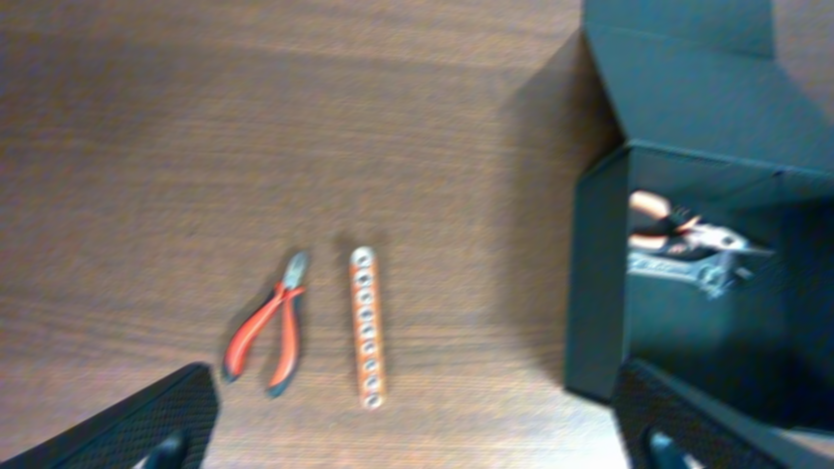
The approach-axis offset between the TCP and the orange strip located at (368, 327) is 19 cm.
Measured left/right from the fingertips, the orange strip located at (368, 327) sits 4 cm to the left.
